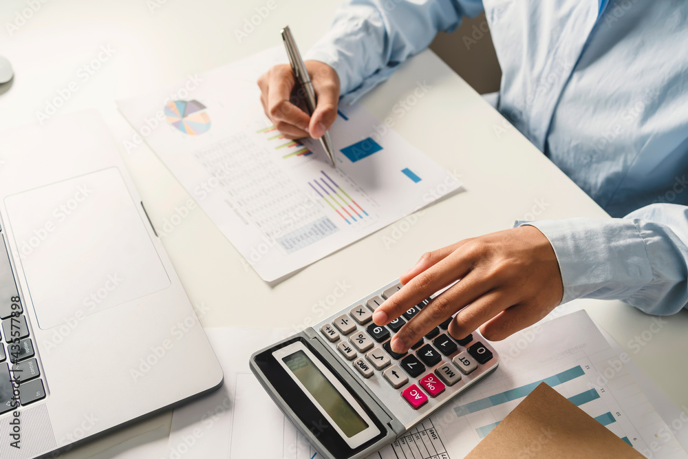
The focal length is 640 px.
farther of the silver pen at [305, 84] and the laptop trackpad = The silver pen
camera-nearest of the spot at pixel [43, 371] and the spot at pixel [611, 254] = The spot at pixel [43, 371]
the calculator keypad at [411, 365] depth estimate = 0.467 metres
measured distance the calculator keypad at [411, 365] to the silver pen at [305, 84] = 0.322 metres
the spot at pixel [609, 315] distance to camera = 0.524 metres
